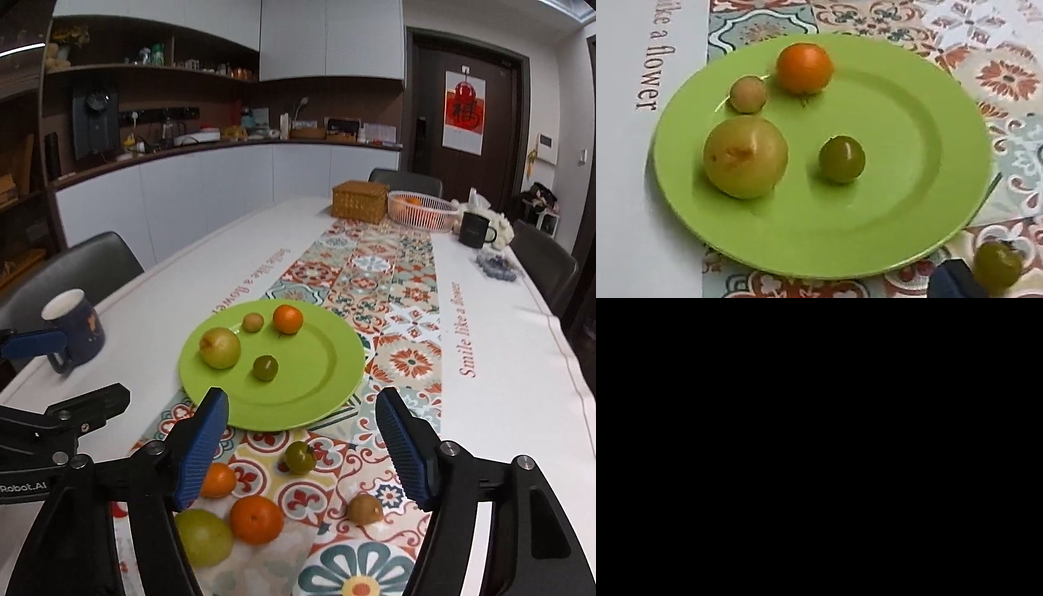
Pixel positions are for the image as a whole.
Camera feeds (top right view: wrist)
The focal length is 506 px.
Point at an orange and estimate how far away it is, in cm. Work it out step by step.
Pixel: (803, 68)
Endpoints: (774, 70), (834, 70)
Apparent span = 834 - 774 = 60 px
Physical span ~ 4.2 cm
Distance from the camera = focal length * physical span / apparent span = 506 * 4.2 / 60 = 35.4 cm
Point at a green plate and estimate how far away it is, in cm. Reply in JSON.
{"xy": [912, 140], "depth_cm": 33.3}
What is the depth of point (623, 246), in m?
0.292
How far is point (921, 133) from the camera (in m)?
0.335
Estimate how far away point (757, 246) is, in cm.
26.6
